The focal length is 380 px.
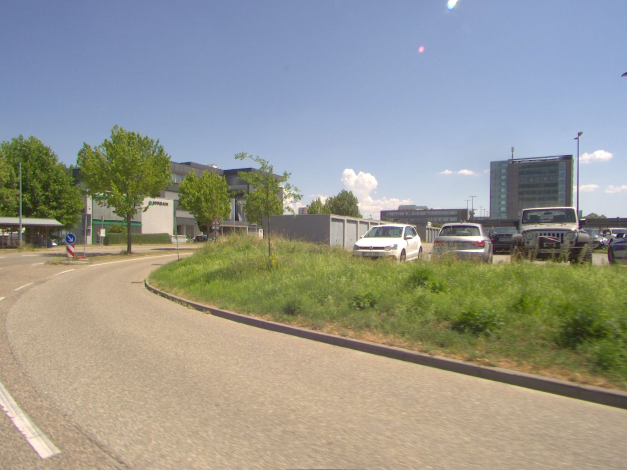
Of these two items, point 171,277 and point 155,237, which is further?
point 155,237

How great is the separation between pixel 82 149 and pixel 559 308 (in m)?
32.8

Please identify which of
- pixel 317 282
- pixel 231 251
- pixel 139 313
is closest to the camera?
pixel 139 313

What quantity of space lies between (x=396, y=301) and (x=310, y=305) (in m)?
1.69

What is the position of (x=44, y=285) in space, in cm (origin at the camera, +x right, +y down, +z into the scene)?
(-940, 171, 1362)

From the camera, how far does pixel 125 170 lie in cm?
2937

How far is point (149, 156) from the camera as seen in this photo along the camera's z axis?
31.7m

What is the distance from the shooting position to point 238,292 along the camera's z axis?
9829 millimetres

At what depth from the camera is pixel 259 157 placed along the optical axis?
499 inches

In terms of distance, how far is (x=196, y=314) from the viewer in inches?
341

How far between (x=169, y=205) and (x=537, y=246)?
5924 cm

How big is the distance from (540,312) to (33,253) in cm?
3307

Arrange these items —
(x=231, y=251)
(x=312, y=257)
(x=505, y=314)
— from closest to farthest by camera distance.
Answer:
(x=505, y=314) < (x=312, y=257) < (x=231, y=251)

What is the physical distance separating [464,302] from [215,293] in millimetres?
6017

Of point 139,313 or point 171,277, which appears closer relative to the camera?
point 139,313

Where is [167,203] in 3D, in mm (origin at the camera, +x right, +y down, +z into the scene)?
(-22975, -4720, 60967)

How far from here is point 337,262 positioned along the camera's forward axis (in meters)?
12.0

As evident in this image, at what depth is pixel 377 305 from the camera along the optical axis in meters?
7.18

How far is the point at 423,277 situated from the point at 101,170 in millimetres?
28280

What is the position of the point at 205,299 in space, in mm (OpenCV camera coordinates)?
(-2705, 1564, 9682)

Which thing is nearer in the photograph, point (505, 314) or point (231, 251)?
point (505, 314)

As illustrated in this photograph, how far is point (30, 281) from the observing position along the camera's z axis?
14.9m

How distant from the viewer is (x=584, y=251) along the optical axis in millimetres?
9772
